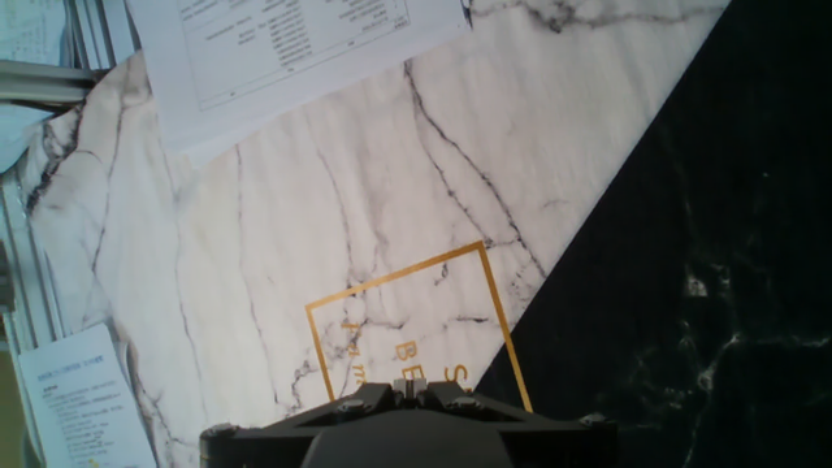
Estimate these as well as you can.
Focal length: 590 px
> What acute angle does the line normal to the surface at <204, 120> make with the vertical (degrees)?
~1°
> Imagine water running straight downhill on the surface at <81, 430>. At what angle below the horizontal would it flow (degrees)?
~1°
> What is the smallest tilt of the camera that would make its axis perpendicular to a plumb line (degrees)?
~62°
